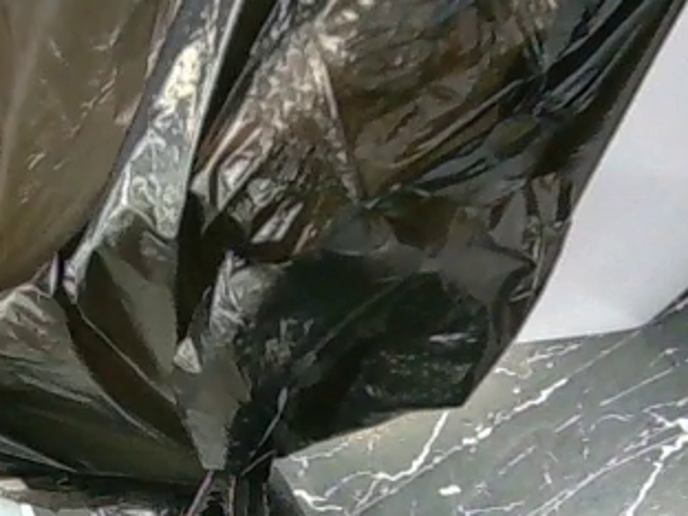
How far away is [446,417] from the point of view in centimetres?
37.4

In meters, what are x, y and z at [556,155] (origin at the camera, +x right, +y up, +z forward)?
(0.026, 0.013, 0.114)

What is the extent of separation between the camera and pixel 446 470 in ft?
1.216

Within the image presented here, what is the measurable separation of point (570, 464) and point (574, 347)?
0.046 m

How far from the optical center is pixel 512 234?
11.5 centimetres

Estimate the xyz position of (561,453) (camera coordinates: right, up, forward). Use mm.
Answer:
(86, -78, 346)

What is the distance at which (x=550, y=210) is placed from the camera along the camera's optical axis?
115 mm

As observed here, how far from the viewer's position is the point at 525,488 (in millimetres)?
351

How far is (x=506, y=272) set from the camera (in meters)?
0.116

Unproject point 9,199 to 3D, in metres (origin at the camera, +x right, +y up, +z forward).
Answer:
(-0.045, 0.008, 0.115)

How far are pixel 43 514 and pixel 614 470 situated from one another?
34.3cm

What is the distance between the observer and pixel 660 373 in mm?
331

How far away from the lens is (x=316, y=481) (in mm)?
406

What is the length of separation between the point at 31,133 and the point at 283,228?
4.1 cm

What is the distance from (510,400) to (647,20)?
0.872 ft

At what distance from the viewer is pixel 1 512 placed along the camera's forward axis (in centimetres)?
52.6
